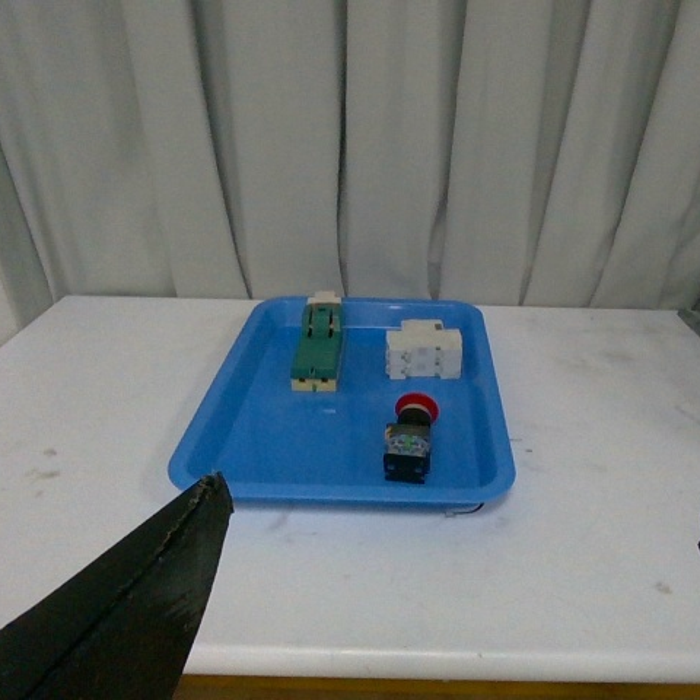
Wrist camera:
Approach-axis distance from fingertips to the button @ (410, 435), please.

295 millimetres

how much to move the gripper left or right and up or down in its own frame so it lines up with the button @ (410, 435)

3 millimetres left; 216 millimetres down

